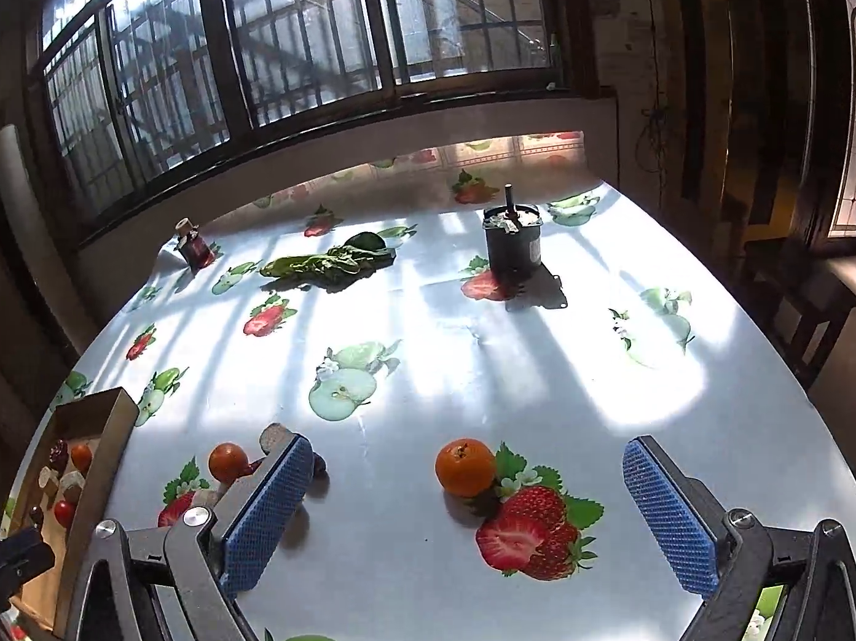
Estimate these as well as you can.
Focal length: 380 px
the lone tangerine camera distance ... 19.5 cm
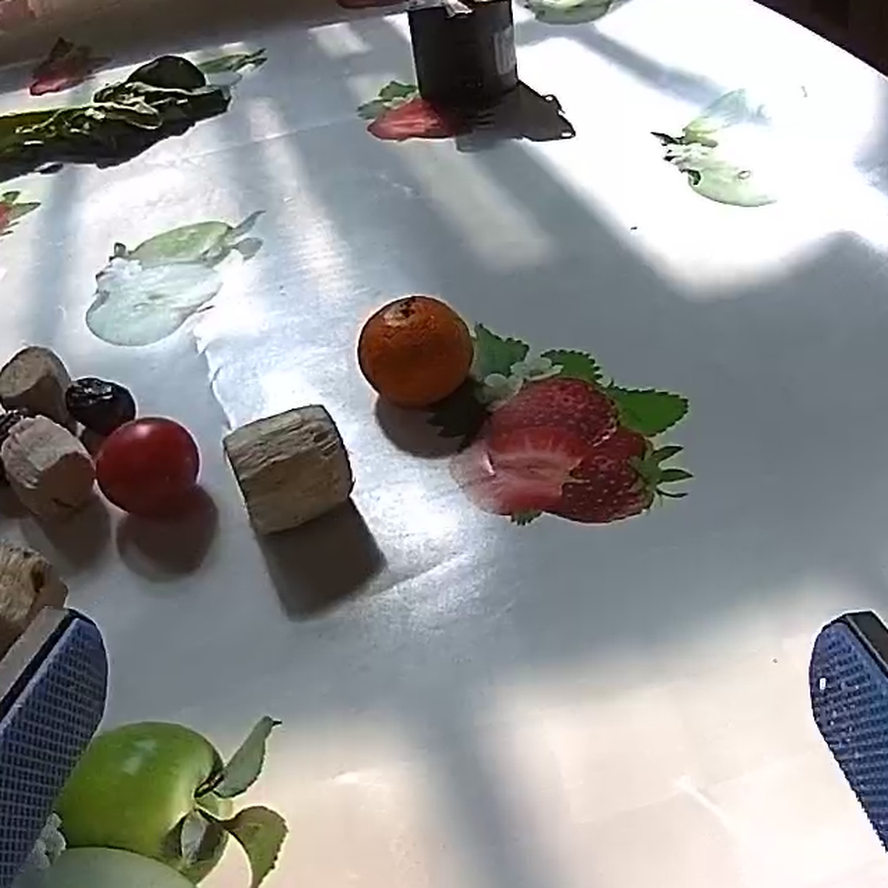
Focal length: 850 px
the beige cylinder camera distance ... 21.3 cm
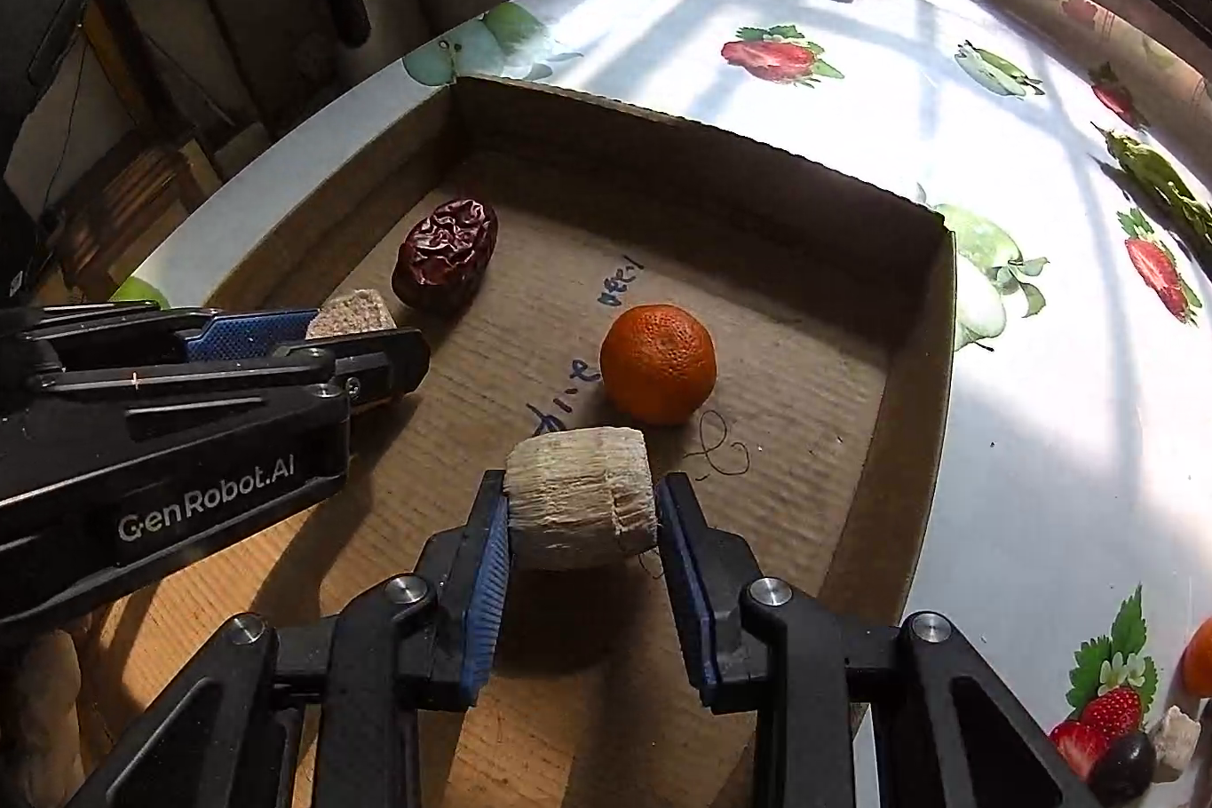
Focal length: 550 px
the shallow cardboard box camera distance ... 13.0 cm
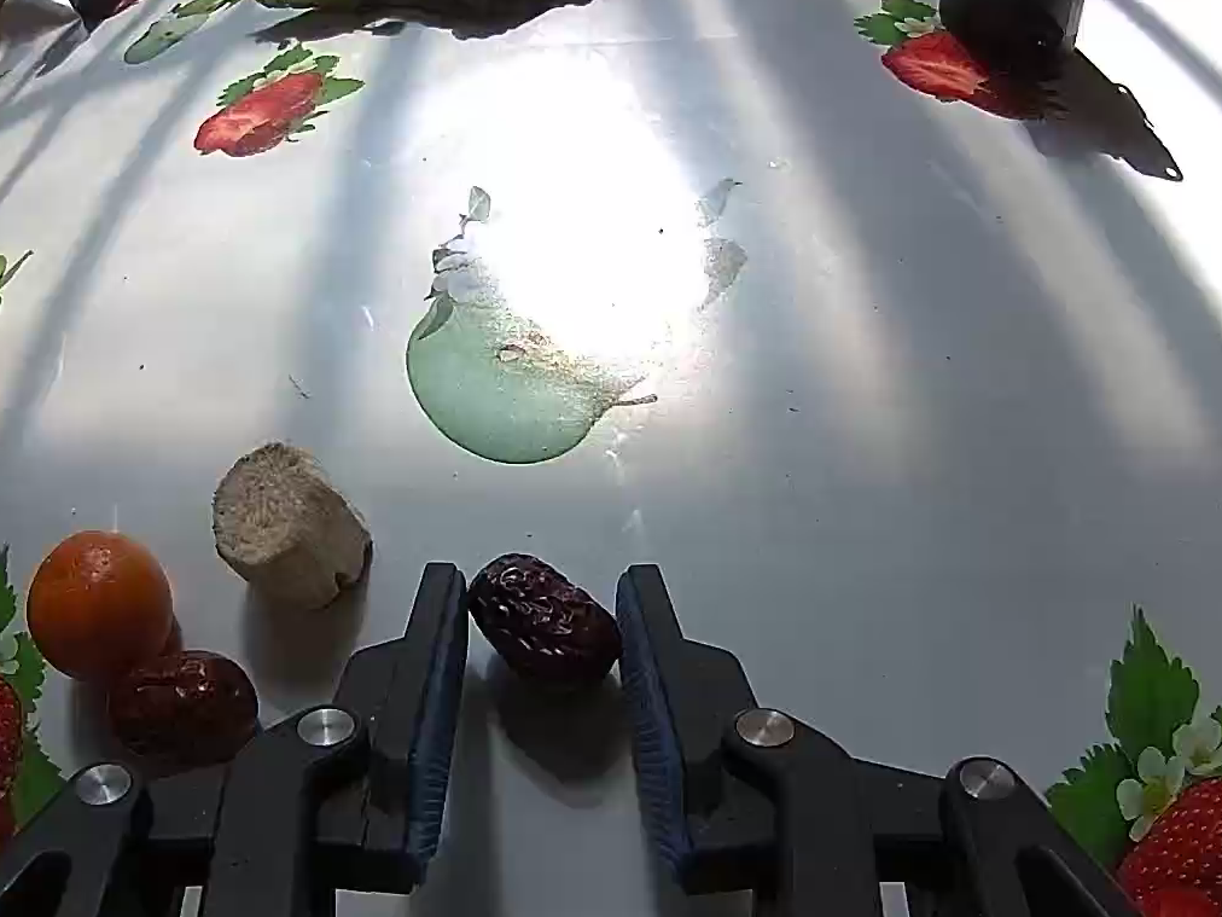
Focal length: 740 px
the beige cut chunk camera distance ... 12.2 cm
